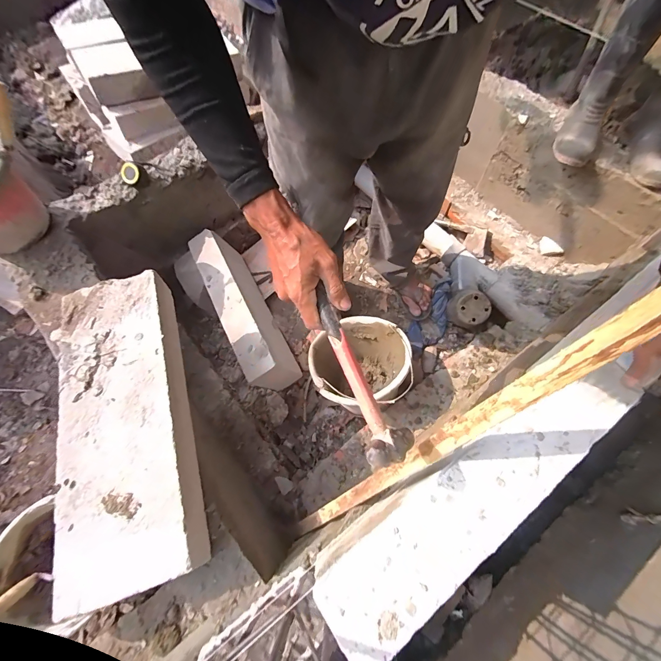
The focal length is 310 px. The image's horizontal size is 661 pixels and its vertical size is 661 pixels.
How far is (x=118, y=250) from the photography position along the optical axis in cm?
98.3

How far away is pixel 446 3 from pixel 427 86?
0.292m

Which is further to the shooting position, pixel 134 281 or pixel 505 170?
pixel 505 170

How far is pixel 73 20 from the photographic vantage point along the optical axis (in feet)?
3.773

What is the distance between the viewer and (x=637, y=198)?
2.805 feet

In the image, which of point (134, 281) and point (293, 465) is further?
point (293, 465)

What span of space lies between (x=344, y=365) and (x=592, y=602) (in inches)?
48.62

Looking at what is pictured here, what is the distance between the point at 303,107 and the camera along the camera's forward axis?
46.6 cm

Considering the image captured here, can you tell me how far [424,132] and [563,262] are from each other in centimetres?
81.0

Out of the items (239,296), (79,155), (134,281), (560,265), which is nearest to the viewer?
(134,281)

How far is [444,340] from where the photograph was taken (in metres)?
1.068

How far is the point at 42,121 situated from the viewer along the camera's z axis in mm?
1299

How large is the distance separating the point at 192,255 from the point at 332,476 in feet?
2.665

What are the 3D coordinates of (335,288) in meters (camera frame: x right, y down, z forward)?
(0.006, -0.051, 0.384)

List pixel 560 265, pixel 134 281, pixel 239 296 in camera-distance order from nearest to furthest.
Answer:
1. pixel 134 281
2. pixel 239 296
3. pixel 560 265

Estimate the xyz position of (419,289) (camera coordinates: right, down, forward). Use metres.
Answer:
(0.303, -0.140, 1.069)

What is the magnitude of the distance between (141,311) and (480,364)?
919 millimetres

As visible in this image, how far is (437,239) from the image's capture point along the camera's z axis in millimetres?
1142

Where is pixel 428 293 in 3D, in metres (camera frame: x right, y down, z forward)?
(0.338, -0.129, 1.084)

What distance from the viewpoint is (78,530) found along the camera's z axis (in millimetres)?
469

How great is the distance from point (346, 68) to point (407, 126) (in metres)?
0.161

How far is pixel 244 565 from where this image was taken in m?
0.535

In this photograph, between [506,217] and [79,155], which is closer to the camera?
[506,217]
